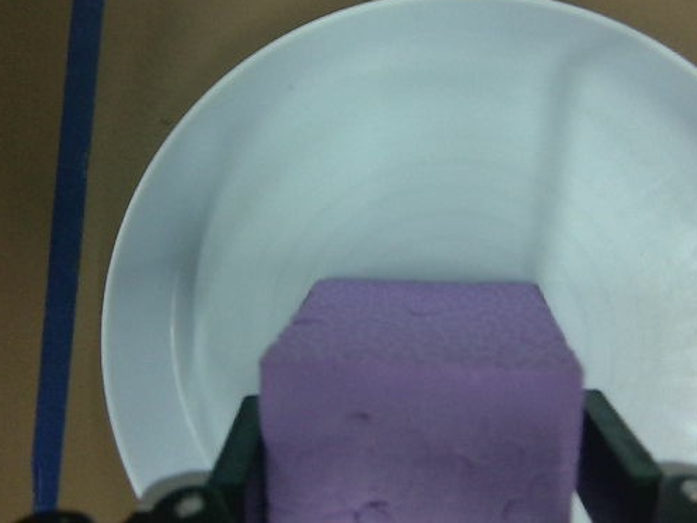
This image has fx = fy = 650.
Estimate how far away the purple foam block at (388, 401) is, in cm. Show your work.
Real span ≈ 6.3 cm
Opposite edges: (259, 401), (582, 401)
Span in pixels = 582 - 259 = 323 px
Distance from the camera = focal length · real span / span in pixels = 650 · 6.3 / 323 = 12.7 cm
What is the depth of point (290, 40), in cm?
17.2
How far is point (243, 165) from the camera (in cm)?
18.7
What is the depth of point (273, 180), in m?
0.19
